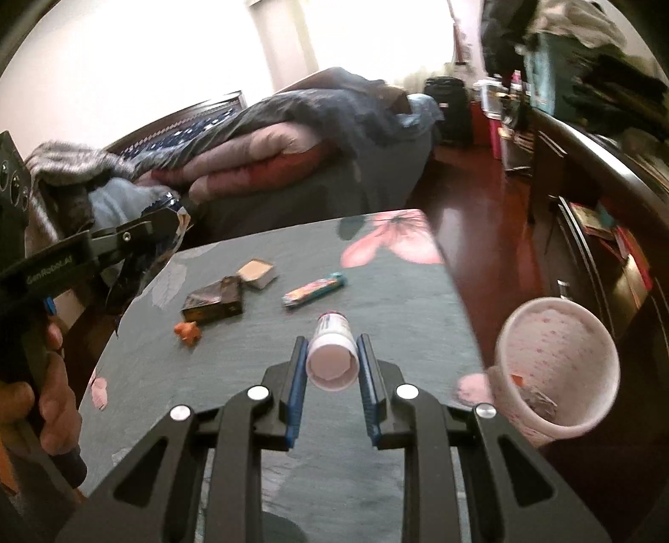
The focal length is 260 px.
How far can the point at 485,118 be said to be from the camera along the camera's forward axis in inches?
75.81

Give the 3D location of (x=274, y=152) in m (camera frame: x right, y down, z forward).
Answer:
(-0.148, -0.295, 0.586)

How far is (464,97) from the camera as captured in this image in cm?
192.0

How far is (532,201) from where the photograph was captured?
1.03 metres

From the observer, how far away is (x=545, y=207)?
809mm

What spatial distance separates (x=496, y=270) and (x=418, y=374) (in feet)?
3.31

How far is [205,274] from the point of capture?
42.3cm

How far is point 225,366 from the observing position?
263 mm

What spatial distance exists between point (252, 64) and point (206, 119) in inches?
53.42

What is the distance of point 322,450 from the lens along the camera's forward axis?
0.575 feet

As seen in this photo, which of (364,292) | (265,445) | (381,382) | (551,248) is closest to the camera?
(265,445)

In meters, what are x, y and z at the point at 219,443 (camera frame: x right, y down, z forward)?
(-0.029, 0.043, 0.049)

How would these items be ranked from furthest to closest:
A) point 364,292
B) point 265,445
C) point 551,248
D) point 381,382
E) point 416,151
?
point 416,151
point 551,248
point 364,292
point 381,382
point 265,445

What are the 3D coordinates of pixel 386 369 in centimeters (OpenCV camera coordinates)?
(1.9, 3.6, 8.9)

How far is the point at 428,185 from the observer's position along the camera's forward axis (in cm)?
168.7

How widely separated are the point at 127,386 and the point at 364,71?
333.1 centimetres

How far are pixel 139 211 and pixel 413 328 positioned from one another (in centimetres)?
86.3

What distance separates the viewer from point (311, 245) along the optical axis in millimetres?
411

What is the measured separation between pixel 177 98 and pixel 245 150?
2.28 m

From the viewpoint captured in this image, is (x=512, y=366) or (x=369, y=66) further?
(x=369, y=66)

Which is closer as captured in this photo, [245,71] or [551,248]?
[551,248]

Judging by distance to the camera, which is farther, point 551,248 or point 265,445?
point 551,248

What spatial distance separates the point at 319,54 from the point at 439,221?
271.2cm
